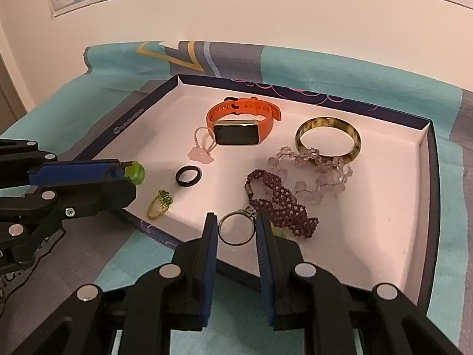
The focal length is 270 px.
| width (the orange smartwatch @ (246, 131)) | 6 centimeters |
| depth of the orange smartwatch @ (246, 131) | 24 centimeters |
